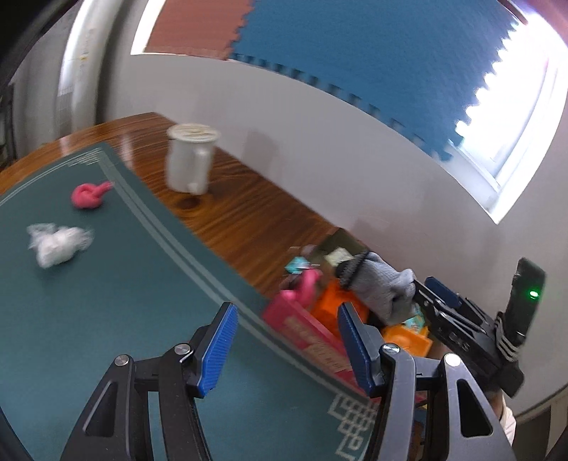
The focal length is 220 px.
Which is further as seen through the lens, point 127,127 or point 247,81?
point 127,127

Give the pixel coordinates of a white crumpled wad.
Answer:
[57,245]

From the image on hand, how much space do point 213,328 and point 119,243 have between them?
0.228 meters

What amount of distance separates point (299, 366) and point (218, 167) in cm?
39.7

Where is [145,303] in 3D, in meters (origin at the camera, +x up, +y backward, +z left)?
(-0.058, -0.191, 0.151)

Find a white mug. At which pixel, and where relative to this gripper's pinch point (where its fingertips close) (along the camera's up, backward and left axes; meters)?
[190,160], offset (0.169, -0.157, 0.146)

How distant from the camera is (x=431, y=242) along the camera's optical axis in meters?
0.319

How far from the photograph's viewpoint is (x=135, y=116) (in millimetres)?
480

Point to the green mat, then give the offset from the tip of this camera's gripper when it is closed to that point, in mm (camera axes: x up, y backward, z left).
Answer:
[107, 301], offset (-23, -38, 192)

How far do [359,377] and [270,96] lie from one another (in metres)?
0.456

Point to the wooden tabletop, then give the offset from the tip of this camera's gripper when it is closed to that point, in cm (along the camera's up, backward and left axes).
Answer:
[249, 220], offset (8.0, -21.7, 6.1)

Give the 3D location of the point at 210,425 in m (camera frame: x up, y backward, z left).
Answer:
(-0.159, -0.138, 0.069)

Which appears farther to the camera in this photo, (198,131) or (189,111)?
(189,111)

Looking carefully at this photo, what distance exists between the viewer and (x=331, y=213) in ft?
1.337

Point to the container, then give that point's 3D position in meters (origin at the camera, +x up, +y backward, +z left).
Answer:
(305, 330), at (-0.082, -0.207, -0.019)

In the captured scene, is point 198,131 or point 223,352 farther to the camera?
point 198,131

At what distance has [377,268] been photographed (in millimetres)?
207

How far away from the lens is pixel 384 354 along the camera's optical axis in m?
0.067

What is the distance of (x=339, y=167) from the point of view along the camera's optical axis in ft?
1.172

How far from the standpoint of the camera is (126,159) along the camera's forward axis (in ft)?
1.084

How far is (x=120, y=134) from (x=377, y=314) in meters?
0.673

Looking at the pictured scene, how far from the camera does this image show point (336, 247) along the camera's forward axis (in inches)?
12.23
